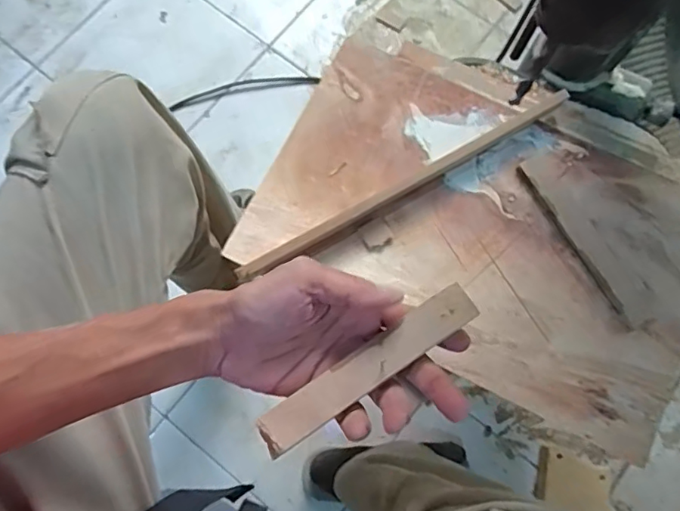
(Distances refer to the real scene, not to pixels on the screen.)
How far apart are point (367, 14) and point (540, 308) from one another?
742mm

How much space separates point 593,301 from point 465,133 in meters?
0.186

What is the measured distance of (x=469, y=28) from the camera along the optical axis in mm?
993

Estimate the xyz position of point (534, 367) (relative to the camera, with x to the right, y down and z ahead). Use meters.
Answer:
(0.161, 0.093, 0.443)

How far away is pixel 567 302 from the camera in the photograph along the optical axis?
45.8 cm

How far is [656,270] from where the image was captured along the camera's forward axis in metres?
0.462

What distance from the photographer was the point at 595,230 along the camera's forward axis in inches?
18.55

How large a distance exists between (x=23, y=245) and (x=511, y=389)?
1.256 ft

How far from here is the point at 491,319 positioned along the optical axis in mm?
453

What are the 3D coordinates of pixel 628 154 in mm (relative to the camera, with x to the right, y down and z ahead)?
(269, -94, 501)

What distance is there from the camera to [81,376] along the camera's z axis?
0.295m

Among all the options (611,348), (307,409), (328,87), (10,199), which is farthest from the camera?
(328,87)

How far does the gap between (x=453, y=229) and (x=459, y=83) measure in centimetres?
14.5

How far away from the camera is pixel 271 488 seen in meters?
0.798

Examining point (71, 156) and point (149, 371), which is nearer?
point (149, 371)

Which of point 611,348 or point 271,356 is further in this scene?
point 611,348

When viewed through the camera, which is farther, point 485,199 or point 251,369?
point 485,199

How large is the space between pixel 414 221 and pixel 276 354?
8.28 inches

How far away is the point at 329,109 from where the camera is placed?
49.9cm

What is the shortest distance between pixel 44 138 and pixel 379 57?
303mm

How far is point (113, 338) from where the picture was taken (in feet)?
0.990

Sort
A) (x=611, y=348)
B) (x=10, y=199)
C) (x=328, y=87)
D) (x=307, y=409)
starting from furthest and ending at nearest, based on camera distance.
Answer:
(x=328, y=87) → (x=611, y=348) → (x=10, y=199) → (x=307, y=409)

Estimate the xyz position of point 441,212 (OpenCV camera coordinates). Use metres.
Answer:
(0.090, -0.039, 0.476)
